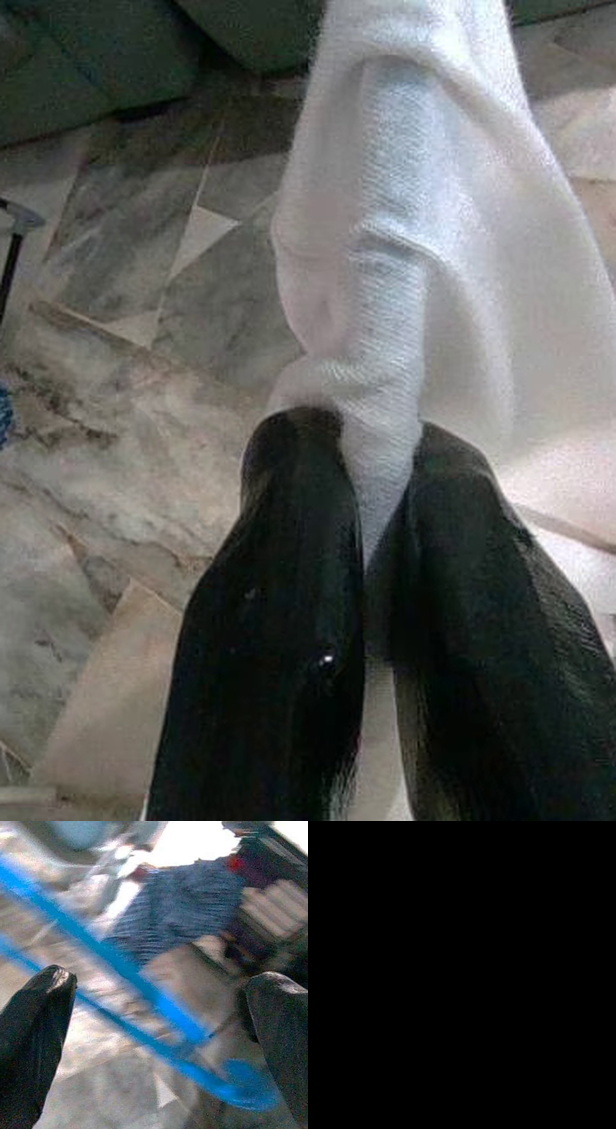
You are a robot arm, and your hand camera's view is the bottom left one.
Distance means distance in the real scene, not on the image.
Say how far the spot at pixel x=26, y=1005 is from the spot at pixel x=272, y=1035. 7.5cm
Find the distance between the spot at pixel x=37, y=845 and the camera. 87.1cm
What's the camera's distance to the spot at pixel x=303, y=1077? 7.0cm
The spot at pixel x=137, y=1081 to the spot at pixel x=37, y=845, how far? 90.6cm
